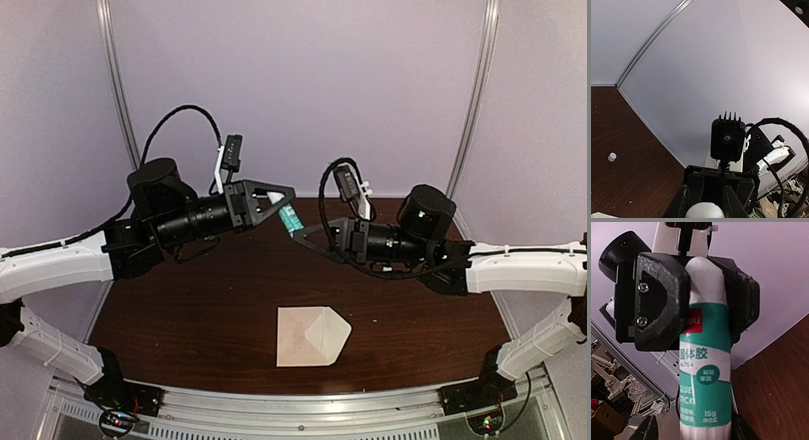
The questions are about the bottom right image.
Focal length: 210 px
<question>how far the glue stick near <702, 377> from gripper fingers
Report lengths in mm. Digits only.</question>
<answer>33</answer>
